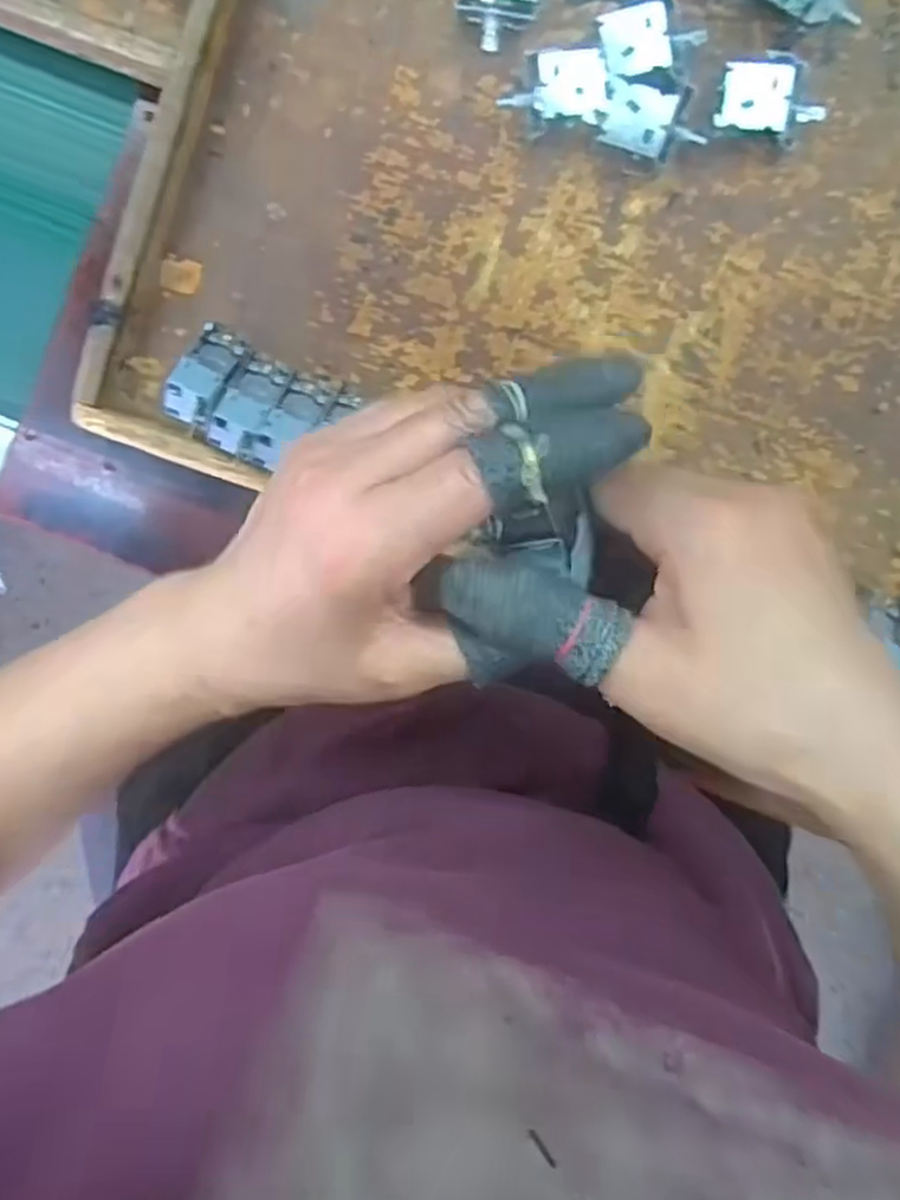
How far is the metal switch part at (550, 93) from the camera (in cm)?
41.1
